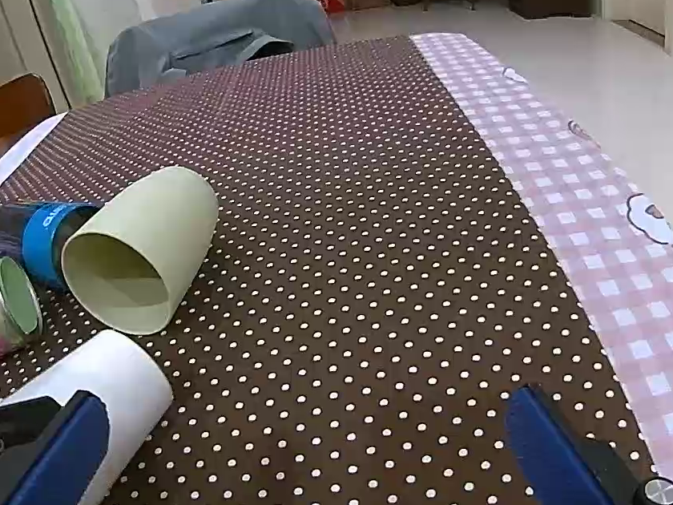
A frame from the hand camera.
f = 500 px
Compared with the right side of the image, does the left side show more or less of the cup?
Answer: more
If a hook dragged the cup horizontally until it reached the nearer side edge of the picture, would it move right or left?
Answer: left
